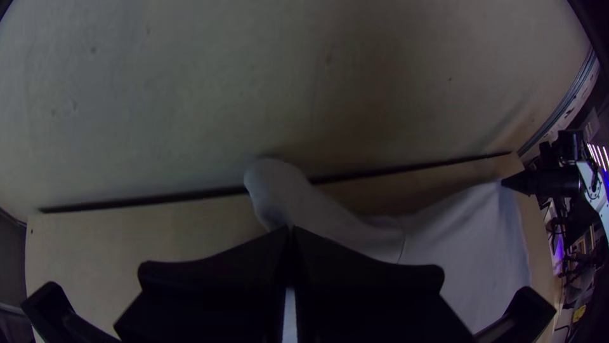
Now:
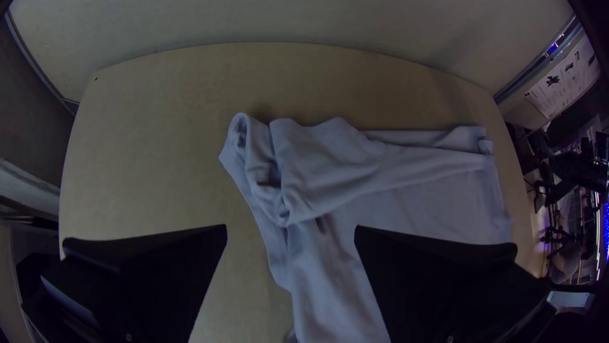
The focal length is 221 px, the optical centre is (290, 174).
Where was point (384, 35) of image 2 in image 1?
[429, 140]
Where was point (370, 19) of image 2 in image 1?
[417, 123]
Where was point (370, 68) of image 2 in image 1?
[410, 205]
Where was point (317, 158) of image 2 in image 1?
out of view
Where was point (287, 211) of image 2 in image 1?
out of view
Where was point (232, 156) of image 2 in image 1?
out of view
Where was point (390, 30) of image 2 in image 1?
[439, 131]
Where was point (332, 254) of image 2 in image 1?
out of view
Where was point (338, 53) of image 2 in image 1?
[364, 190]
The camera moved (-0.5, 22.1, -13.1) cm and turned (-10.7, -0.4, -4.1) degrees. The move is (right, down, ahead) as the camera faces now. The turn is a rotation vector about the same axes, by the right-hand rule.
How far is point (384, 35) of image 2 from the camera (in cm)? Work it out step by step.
Match in image 1: (429, 140)
Lens distortion: too large to triangulate
Estimated depth ≈ 37.5 cm
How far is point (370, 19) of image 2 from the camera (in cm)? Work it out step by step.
Match in image 1: (417, 123)
Lens distortion: too large to triangulate
Estimated depth ≈ 33.5 cm
